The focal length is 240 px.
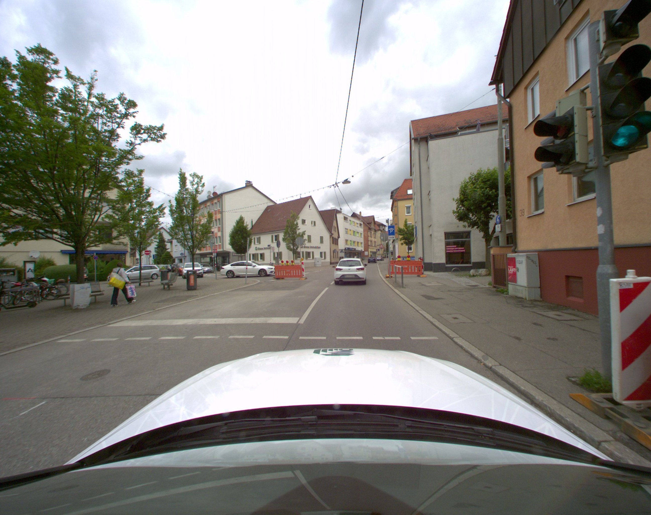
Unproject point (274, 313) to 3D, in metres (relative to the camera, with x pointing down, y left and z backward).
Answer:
(1.53, 1.49, -6.53)

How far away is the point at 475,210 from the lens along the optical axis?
14.5 metres

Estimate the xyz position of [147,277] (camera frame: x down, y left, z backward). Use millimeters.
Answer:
(1487, 12580, -16815)

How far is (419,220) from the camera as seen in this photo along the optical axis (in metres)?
20.8

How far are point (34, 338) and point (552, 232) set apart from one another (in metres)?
12.4

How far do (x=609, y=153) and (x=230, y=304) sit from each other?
8.85 m

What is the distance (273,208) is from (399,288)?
3513 cm

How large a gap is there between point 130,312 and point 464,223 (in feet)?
65.0

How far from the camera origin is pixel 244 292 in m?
11.2

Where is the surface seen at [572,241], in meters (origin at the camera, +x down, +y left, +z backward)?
(-0.36, -5.85, -5.88)

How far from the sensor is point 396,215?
42.2m

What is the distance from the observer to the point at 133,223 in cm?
973

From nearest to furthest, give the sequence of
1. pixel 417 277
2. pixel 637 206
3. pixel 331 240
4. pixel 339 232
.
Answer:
1. pixel 637 206
2. pixel 417 277
3. pixel 331 240
4. pixel 339 232

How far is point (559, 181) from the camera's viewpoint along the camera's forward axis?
6.22 meters

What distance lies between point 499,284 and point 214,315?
10558mm

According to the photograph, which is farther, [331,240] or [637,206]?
[331,240]

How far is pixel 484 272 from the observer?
1407 cm

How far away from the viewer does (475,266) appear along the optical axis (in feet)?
59.0

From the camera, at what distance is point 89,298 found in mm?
8850

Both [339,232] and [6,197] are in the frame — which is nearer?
[6,197]

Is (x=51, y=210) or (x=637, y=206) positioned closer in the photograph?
(x=637, y=206)

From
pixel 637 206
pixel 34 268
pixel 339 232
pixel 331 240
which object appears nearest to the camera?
pixel 637 206

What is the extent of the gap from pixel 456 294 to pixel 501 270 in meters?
2.82
